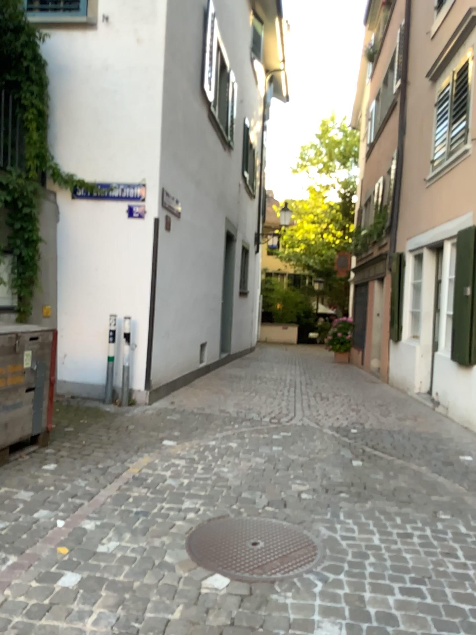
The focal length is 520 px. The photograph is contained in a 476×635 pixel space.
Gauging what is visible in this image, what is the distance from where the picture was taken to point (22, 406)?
3.87 meters

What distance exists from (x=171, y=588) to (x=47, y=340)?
2334mm

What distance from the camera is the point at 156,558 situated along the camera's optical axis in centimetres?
251

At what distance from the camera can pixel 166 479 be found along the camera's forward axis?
11.8 feet

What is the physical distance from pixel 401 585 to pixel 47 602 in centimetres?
153

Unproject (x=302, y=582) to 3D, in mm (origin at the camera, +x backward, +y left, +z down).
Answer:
(-2359, -295, 1228)

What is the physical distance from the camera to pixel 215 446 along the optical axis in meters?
4.49

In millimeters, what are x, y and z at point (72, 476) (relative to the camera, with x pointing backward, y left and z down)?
(-3553, 1122, 1126)

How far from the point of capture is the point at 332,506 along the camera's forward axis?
3.28m

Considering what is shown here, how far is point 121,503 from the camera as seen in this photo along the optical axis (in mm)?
3145

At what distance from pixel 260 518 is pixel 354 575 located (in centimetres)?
74

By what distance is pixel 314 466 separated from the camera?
13.3ft

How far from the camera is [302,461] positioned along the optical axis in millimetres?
4180

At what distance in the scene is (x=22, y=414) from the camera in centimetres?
387

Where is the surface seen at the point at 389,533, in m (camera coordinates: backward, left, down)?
(-2.91, -0.85, 1.24)
